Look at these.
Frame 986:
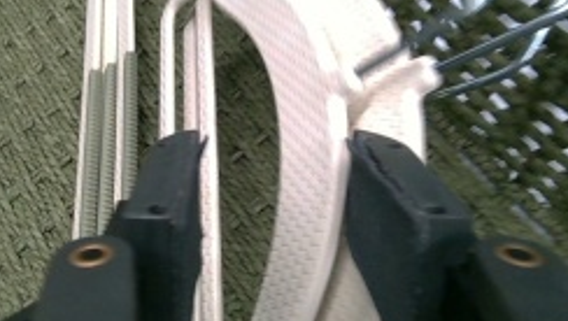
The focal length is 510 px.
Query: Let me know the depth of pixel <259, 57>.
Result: roughly 23 cm
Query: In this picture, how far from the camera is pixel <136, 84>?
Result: roughly 23 cm
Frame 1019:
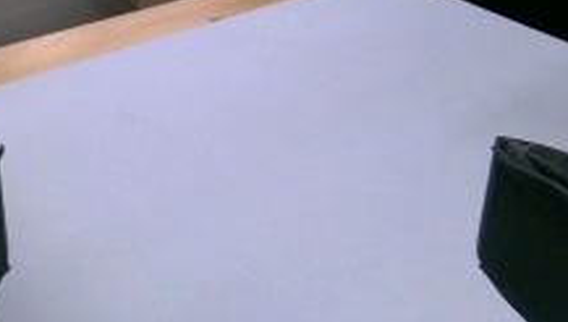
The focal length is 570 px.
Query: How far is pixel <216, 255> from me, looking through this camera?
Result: roughly 33 cm
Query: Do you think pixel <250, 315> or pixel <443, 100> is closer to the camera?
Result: pixel <250, 315>
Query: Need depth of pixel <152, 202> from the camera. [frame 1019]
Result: roughly 35 cm
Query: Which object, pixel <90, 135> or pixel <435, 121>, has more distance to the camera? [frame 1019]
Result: pixel <435, 121>
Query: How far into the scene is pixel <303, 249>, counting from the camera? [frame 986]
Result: roughly 10 cm
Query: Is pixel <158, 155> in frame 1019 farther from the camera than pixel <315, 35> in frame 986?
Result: yes
